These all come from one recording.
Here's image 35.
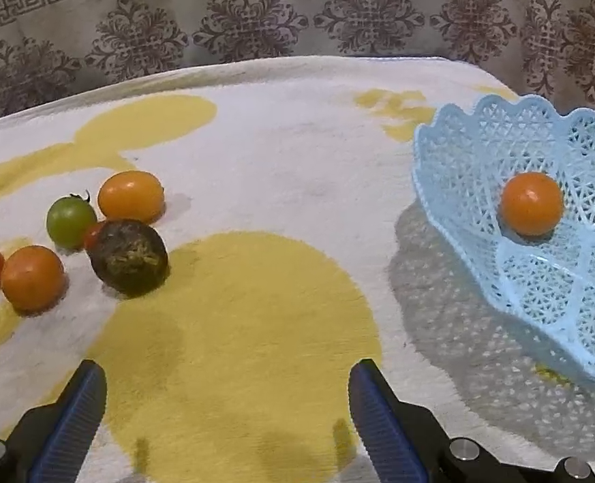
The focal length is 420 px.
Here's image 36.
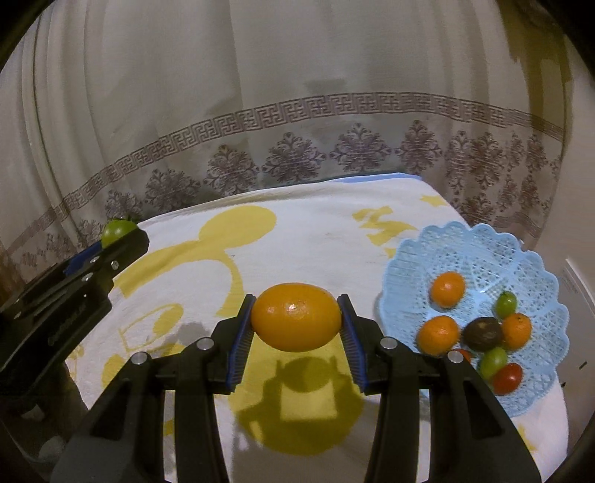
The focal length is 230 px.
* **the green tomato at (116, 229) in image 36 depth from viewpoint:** 124 millimeters
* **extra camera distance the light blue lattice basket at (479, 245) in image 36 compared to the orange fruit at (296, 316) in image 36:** 112 millimeters
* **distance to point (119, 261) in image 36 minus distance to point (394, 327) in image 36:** -50 millimeters
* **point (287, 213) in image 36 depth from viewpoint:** 406 millimeters
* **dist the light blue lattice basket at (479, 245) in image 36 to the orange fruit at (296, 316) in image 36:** 249 millimeters
